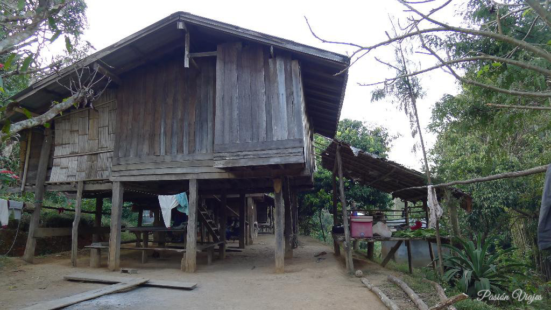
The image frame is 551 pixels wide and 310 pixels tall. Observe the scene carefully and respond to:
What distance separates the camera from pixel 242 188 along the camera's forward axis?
12.9 m

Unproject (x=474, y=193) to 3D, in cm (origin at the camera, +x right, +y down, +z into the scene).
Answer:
(786, 152, 1333)

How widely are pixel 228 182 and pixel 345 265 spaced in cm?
489

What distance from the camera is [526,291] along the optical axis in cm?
839

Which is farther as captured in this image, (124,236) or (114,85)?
(124,236)

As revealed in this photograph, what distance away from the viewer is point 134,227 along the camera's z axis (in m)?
11.2

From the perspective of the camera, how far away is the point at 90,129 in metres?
10.9

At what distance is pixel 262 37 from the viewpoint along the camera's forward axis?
344 inches

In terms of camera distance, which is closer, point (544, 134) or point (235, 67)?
point (235, 67)

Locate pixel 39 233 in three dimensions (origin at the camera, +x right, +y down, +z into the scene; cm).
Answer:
(-754, 250, 1075)

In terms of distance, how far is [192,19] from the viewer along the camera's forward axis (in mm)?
8867

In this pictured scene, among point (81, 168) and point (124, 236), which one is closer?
point (81, 168)

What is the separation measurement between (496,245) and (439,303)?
42.0 feet

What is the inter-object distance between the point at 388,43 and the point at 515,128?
6069mm

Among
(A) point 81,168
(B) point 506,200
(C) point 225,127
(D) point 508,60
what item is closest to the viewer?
(D) point 508,60

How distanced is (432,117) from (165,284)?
856cm

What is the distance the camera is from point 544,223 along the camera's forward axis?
3988 mm

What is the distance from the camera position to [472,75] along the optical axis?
324 inches

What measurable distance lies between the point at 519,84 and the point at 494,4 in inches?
169

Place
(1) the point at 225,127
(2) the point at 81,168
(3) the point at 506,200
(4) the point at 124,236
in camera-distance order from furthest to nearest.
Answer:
(4) the point at 124,236 → (3) the point at 506,200 → (2) the point at 81,168 → (1) the point at 225,127

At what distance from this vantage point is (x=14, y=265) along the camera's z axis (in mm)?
9789

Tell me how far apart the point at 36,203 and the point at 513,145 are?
18675 millimetres

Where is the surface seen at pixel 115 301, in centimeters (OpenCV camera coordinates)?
(-297, 272, 626)
